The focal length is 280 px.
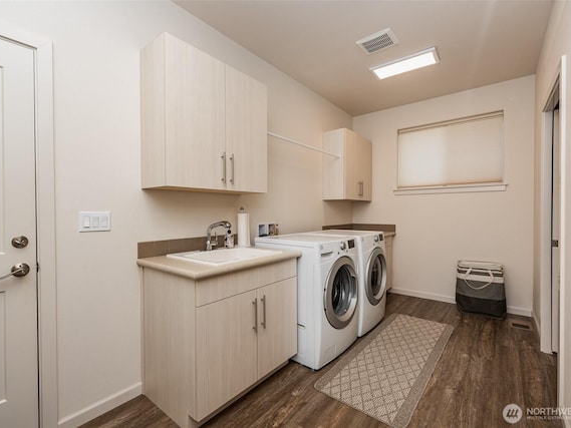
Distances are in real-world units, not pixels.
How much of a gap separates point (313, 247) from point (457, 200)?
2396mm

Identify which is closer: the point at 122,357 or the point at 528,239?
the point at 122,357

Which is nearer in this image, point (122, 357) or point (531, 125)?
point (122, 357)

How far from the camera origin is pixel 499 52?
2558 millimetres

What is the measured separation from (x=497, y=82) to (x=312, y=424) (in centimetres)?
379

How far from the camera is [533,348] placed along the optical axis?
7.69 ft

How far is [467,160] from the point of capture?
3456 mm

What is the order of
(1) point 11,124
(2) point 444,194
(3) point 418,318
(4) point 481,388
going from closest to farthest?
(1) point 11,124 < (4) point 481,388 < (3) point 418,318 < (2) point 444,194

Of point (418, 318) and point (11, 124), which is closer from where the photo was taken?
point (11, 124)

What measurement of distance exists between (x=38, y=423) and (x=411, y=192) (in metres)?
4.00

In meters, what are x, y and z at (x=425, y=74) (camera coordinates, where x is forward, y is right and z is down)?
(2.95, 1.45, -1.44)

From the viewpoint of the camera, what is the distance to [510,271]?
3191 millimetres

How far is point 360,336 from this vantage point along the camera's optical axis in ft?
8.26

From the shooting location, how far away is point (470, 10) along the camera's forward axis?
6.57 feet

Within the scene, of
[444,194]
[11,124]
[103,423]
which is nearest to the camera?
[11,124]

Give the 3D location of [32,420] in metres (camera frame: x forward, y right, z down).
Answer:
(1.32, -1.25, 1.02)

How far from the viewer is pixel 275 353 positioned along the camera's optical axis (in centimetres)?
185

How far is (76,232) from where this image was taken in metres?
1.46

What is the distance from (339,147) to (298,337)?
7.41 ft

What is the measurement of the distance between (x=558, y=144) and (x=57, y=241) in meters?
3.47

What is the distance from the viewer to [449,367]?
206cm

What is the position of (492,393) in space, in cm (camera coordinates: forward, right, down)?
(178, 127, 111)

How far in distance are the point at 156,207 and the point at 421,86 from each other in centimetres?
313
